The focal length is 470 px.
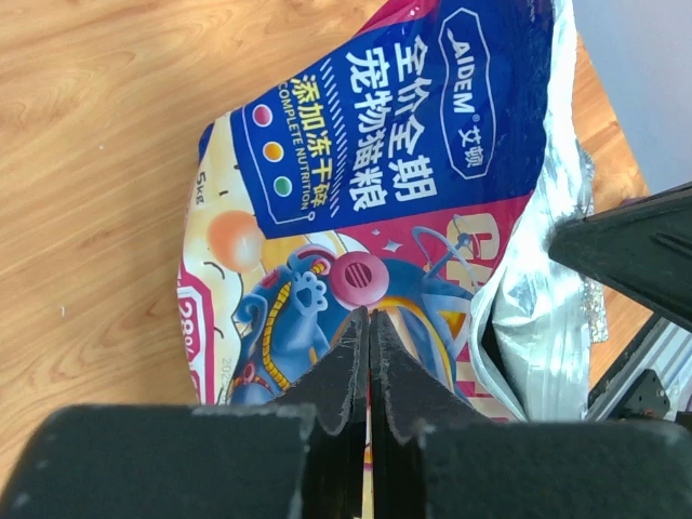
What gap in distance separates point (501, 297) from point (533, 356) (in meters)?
0.027

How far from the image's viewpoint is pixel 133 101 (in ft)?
1.236

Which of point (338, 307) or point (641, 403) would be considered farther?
point (641, 403)

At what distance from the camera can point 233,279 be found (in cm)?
28.1

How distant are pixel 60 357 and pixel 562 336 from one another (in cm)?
33.4

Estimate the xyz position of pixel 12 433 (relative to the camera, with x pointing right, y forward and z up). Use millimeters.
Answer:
(-225, 326, -118)

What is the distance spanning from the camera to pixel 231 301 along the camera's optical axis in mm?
283

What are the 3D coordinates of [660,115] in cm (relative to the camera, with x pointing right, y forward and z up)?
(44.3, 63.0, 20.4)

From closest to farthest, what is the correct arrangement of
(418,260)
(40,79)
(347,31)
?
(418,260), (40,79), (347,31)

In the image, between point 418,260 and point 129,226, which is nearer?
point 418,260

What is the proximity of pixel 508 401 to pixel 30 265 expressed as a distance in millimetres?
331

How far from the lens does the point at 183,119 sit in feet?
1.285

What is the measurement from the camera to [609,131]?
63.1 cm

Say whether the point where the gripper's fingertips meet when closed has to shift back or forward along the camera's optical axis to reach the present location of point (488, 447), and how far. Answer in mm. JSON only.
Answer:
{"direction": "back", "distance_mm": 118}

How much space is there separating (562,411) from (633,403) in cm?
52.7

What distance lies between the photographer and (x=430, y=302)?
20.1cm

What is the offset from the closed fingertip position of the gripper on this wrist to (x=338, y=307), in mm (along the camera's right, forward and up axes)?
(-11, 86, -5)

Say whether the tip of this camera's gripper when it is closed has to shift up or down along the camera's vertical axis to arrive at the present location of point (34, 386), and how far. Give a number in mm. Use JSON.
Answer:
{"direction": "down", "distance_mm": 69}

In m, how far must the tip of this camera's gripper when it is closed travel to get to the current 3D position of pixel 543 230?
0.076

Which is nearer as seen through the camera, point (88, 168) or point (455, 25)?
point (455, 25)

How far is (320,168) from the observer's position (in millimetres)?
238

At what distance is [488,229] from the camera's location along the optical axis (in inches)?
7.12

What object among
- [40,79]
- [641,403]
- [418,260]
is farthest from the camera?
[641,403]

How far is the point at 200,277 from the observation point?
0.953ft

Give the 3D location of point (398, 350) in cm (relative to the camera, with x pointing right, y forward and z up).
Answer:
(1.2, 10.9, -2.1)

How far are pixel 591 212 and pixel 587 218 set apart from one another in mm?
13

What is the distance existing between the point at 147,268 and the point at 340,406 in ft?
1.084
